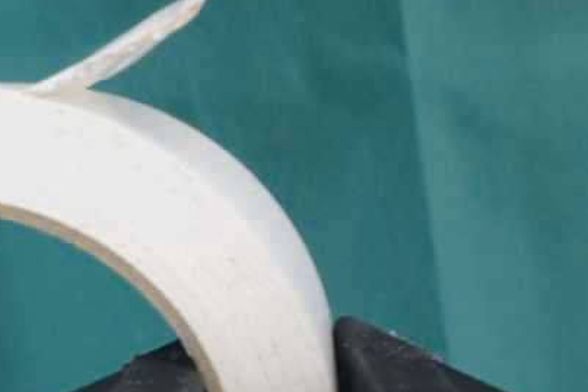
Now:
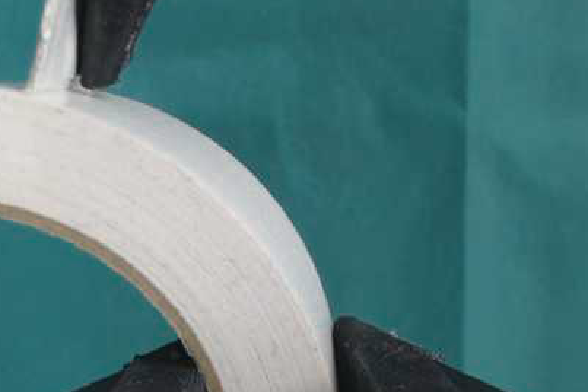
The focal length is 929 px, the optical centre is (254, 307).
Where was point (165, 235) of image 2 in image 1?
moved
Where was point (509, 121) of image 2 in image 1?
[459, 58]
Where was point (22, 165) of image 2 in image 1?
moved
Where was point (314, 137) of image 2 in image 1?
[238, 112]
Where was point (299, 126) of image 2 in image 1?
[220, 101]
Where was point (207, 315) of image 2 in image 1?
moved
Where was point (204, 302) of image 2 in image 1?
moved
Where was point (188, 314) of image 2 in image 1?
moved
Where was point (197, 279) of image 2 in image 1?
moved
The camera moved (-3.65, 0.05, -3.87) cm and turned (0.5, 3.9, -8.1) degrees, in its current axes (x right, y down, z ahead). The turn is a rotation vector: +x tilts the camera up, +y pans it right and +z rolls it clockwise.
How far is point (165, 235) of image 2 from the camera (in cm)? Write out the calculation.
In image 1: it moved, so can't triangulate
Estimated depth ≈ 11.8 cm
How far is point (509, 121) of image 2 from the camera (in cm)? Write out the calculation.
In image 1: (459, 58)
Lens distortion: small
With the camera's turn undone = (459, 58) rotated by (-0.5, -3.9, 8.1) degrees = (425, 96)
Parallax in x = 425 − 509 = -84 px
Pixels from centre = 425 − 254 = 171 px
Depth = (focal length × move right − pixels from centre × move ahead) ÷ parallax = (929 × (-3.65) − 171 × (-3.87)) ÷ (-84) = (-3390.85 − (-661.77)) ÷ (-84) = -2729.08 ÷ (-84) = 32.5 cm
